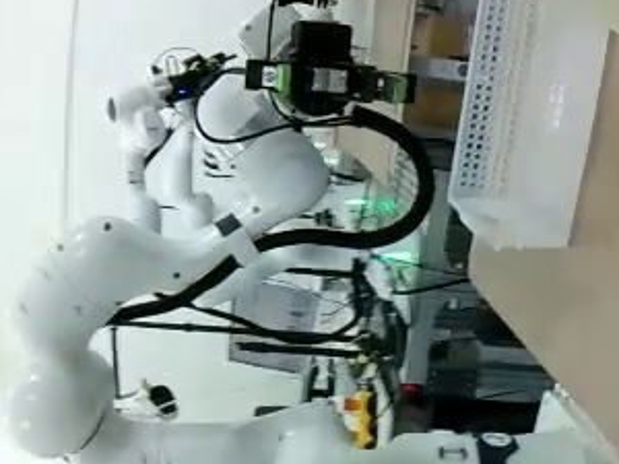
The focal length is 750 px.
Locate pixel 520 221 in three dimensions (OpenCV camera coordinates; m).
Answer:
(0.207, -0.013, 0.713)

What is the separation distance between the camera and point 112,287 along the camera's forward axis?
2.702 ft

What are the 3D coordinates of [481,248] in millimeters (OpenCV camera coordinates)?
(236, 20, 1007)

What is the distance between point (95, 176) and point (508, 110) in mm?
4221

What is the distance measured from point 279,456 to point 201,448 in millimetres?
94

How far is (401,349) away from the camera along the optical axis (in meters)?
2.043

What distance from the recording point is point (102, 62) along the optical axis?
455.9 cm

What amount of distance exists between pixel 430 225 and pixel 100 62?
3300mm

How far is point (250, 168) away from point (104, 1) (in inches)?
160.33

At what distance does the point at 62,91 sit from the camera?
4553mm

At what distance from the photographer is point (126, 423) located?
33.13 inches

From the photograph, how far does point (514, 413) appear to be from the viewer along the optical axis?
2.301 meters

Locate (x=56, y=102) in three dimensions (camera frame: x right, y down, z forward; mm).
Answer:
(-1609, -860, 4559)

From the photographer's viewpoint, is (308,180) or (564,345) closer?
(564,345)

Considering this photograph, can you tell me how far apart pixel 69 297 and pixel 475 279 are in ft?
1.785

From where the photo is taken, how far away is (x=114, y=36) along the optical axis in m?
4.526

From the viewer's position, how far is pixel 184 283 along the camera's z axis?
86.4cm

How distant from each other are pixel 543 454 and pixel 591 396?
0.907 ft

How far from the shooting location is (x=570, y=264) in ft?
2.331
